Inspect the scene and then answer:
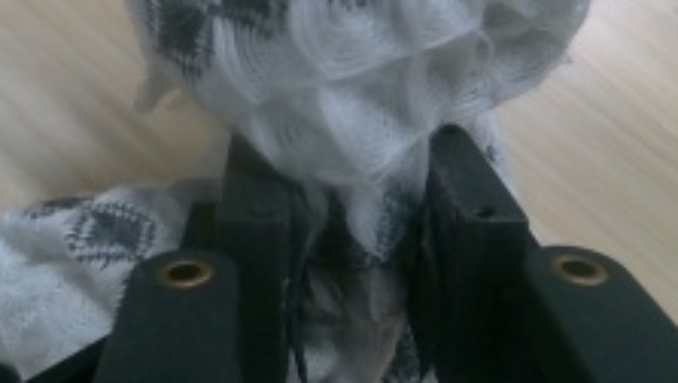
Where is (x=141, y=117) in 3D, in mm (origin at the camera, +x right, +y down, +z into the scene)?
(-46, -17, 151)

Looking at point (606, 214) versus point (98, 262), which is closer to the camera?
point (98, 262)

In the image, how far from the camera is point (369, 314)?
0.087 m

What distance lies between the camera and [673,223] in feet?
0.589

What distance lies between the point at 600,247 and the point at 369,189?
0.358 feet

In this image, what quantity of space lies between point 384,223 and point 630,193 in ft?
0.396

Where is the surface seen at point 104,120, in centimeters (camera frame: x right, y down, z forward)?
(-5.4, -1.6, 14.8)

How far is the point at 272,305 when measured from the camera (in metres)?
0.074

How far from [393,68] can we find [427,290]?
28mm

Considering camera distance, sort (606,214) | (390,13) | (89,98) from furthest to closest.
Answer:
(606,214), (89,98), (390,13)

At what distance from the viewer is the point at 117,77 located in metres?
0.153

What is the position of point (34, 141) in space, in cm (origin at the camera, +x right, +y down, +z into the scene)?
(-6.7, -1.1, 14.1)

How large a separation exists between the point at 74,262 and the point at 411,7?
5.4cm

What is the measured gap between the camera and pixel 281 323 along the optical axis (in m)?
0.075

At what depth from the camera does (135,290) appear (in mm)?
64

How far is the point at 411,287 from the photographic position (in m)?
0.087

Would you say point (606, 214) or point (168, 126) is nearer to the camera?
point (168, 126)

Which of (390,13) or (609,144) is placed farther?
(609,144)

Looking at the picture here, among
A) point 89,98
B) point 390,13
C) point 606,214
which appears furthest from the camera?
point 606,214

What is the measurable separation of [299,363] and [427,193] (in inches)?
1.08

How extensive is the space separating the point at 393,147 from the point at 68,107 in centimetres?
9.9

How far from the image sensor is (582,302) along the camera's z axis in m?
0.066

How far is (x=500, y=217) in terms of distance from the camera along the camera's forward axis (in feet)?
0.245
